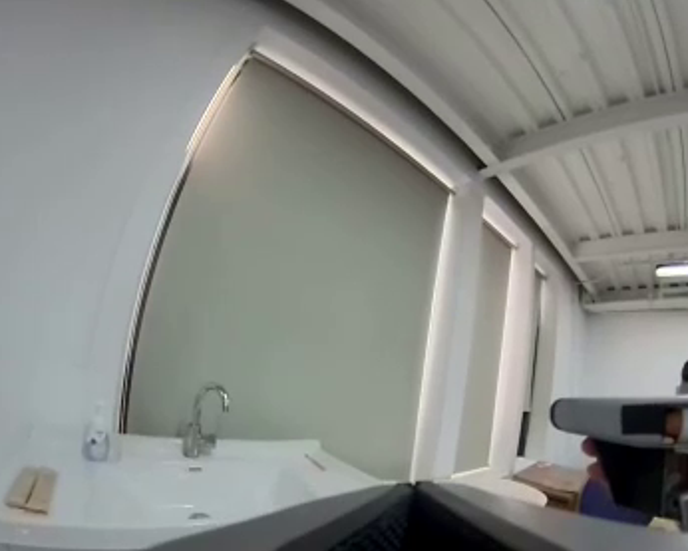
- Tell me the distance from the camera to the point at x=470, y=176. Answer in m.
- 2.02 meters
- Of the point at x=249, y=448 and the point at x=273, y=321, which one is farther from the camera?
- The point at x=273, y=321
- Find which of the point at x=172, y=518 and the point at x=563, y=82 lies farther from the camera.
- The point at x=563, y=82
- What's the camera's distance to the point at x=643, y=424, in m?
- 0.11 meters
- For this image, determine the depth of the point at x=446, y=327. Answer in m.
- 1.76 meters
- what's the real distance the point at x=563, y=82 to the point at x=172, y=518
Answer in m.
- 2.64 meters
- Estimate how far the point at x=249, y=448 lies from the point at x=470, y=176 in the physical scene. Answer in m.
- 2.10 meters
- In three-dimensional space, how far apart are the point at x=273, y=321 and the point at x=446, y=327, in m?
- 1.06 meters
